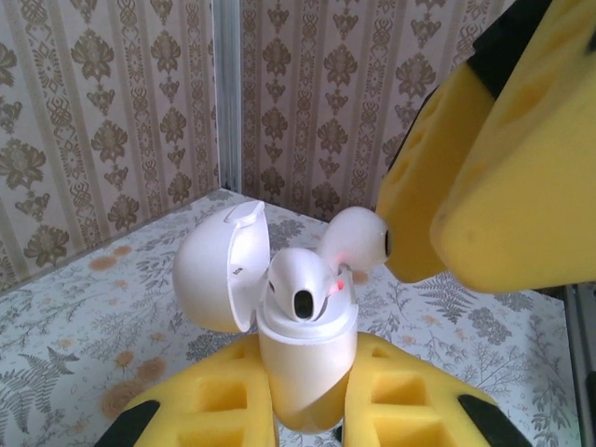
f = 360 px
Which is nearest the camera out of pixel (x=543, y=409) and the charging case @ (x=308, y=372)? The charging case @ (x=308, y=372) is closer.
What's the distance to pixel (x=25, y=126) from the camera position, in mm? Around 502 mm.
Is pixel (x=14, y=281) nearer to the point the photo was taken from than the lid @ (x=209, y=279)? no
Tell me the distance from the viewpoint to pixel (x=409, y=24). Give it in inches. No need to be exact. 23 in, roughly.
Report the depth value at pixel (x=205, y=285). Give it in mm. It's about 64 mm away.
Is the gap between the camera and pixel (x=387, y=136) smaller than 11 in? no
